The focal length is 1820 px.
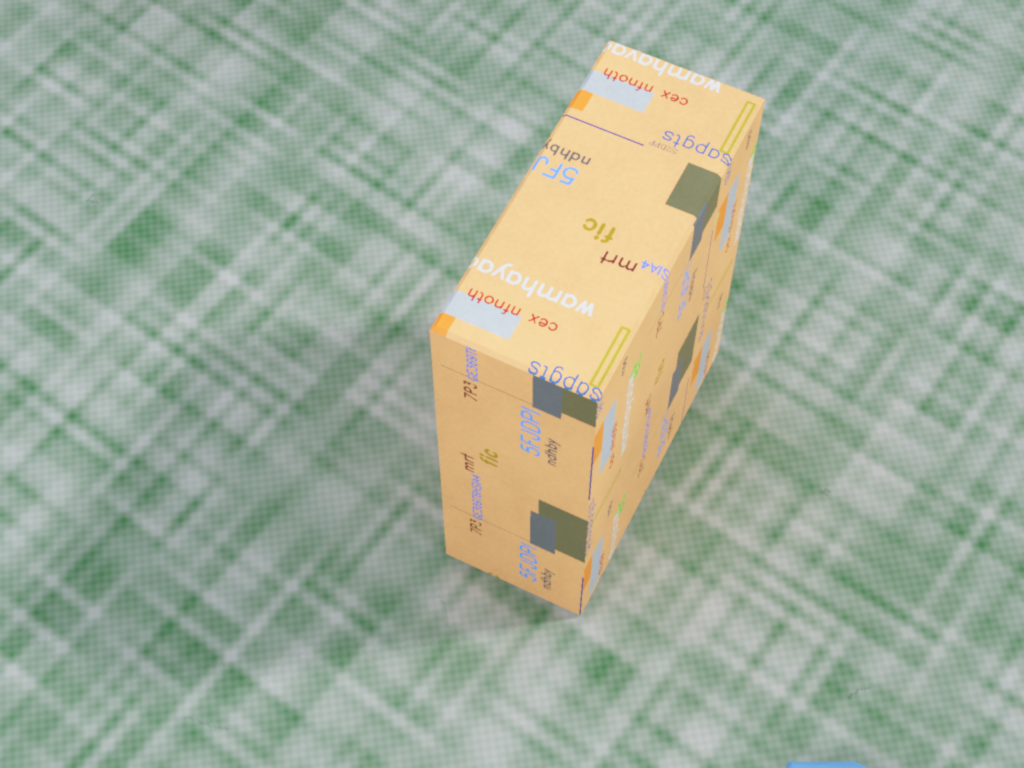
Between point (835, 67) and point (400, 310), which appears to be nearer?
point (400, 310)

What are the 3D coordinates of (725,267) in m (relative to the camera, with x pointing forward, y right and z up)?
(0.363, 0.043, 0.023)

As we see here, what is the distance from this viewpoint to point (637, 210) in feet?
1.03

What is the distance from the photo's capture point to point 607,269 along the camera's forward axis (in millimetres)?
307

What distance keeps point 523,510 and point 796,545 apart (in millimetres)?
69

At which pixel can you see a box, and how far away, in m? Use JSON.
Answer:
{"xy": [590, 322], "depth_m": 0.302}

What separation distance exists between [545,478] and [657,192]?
55 mm

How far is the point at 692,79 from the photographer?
328 mm

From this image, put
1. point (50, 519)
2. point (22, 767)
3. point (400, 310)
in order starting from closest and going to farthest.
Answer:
point (22, 767) → point (50, 519) → point (400, 310)

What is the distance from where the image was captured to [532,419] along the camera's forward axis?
310 millimetres

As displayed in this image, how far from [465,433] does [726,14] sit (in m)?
0.17

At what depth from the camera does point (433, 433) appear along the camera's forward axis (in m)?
0.39

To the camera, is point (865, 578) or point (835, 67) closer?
point (865, 578)

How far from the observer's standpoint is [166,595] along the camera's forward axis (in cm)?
37.3

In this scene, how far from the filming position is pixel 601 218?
312mm

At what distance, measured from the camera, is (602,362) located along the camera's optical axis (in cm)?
29.8

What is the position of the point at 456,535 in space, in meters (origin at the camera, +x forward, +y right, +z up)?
(0.367, -0.011, -0.031)

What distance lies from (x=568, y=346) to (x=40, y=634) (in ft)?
0.45
